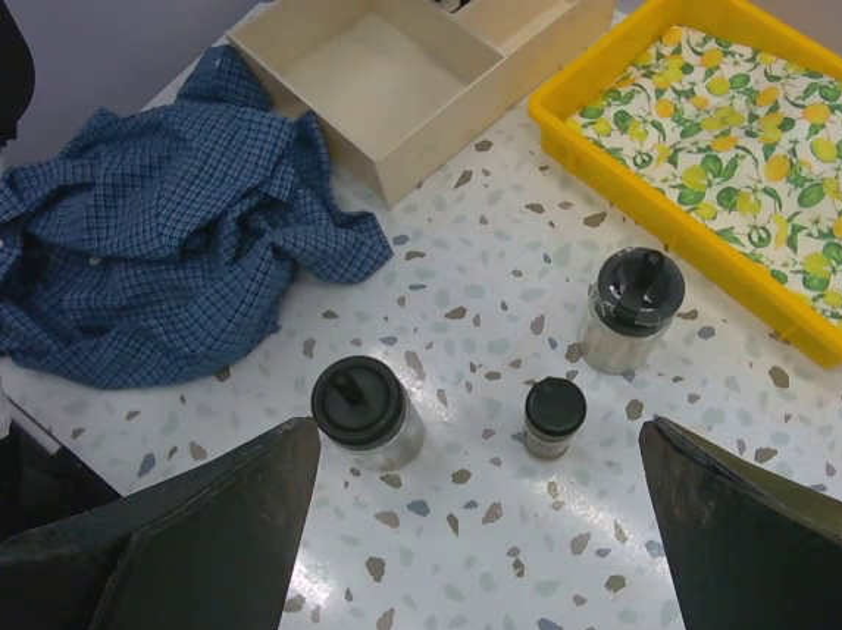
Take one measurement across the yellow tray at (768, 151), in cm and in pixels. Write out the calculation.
Real size ≈ 23.9 cm
Endpoints: (687, 258), (841, 58)
Size in the image = √((841 - 687)² + (258 - 58)²) = 252 px
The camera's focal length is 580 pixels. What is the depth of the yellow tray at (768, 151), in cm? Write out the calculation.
Distance = focal length × real size / size in the image = 580 × 23.9 / 252 = 55.0 cm
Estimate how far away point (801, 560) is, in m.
0.073
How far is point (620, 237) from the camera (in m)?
0.547
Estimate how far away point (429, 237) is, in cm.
55.4
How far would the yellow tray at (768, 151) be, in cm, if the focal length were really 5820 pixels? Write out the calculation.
Distance = focal length × real size / size in the image = 5820 × 23.9 / 252 = 552.0 cm
